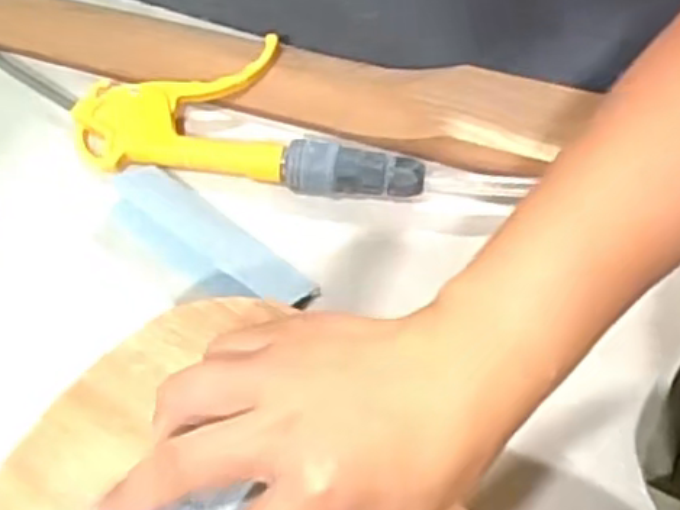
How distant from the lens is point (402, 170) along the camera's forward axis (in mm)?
486

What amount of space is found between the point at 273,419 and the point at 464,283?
8.2cm

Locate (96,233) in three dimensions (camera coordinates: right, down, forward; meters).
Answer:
(-0.131, -0.011, 0.488)

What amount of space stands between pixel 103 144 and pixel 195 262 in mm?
96

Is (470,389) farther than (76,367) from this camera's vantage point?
No

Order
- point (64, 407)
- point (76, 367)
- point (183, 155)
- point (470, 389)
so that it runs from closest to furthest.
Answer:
1. point (470, 389)
2. point (64, 407)
3. point (76, 367)
4. point (183, 155)

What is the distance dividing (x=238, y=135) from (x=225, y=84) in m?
0.031

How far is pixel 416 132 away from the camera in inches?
20.19

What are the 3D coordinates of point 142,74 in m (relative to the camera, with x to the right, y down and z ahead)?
(-0.118, -0.108, 0.540)

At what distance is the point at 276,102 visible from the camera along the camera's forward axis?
1.746 feet

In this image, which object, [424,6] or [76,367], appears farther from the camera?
[424,6]

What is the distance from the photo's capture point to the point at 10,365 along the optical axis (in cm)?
44.6

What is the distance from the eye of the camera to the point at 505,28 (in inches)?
20.33

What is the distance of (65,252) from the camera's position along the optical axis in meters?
0.483

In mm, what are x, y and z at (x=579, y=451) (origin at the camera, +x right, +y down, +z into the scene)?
(111, 91, 436)

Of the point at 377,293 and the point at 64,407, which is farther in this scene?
the point at 377,293

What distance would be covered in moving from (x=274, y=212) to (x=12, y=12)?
0.214 metres

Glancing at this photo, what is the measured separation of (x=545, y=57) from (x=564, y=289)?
9.57 inches

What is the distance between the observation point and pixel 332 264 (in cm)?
48.4

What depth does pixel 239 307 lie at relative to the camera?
0.391 meters

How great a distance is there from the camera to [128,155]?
0.500 metres

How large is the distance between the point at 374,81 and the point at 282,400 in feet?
0.886

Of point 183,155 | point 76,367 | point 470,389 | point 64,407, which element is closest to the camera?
point 470,389
